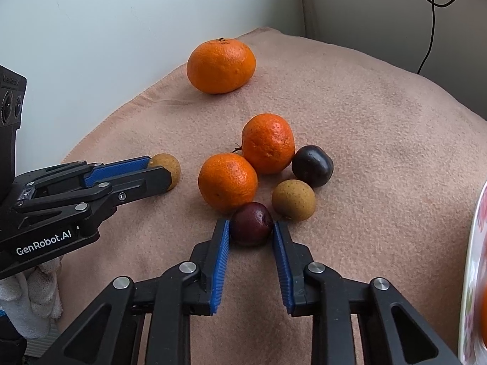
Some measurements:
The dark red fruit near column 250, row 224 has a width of 0.9 inches.
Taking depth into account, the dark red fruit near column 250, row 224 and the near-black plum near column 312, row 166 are 2.0 inches apart.
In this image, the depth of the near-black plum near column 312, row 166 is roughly 5.1 inches.
